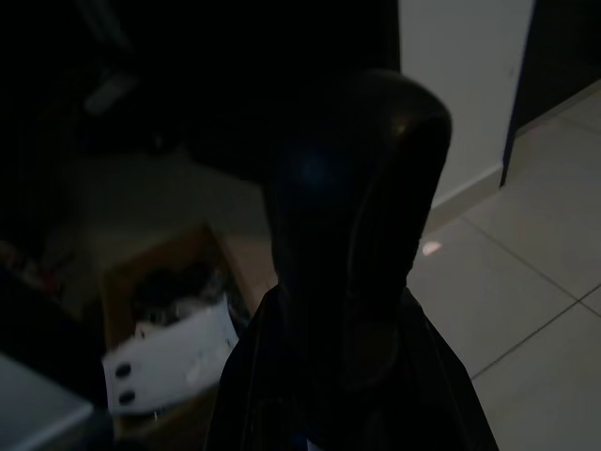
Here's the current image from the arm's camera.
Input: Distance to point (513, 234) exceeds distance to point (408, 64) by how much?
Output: The distance from the camera to point (513, 234) exceeds that to point (408, 64) by 254 millimetres.
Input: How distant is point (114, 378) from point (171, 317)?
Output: The direct distance between point (171, 317) and point (114, 378) works out to 185 millimetres.
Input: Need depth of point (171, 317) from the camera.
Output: The range from the camera to point (171, 317) is 893 millimetres.
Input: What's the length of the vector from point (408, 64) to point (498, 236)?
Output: The vector from point (408, 64) to point (498, 236) has a length of 515 millimetres.
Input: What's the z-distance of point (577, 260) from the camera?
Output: In this image, the depth of point (577, 260) is roughly 867 millimetres.
